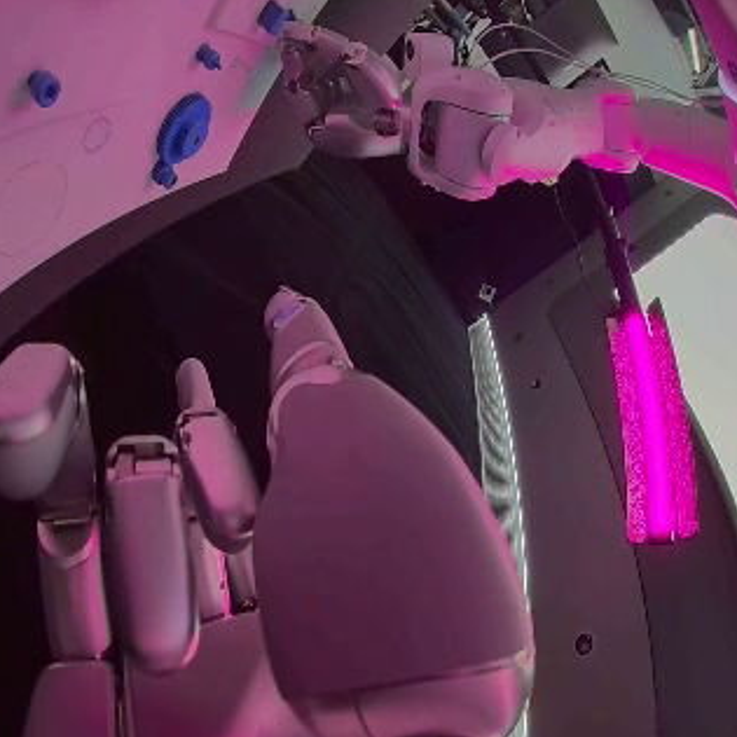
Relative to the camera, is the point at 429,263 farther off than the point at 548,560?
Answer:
yes
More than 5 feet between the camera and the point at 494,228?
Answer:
yes
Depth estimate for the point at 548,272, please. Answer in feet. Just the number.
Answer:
8.8
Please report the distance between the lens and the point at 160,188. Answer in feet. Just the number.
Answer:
0.9
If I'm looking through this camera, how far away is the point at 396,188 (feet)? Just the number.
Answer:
9.0
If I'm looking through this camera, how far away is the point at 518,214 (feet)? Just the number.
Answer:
8.9
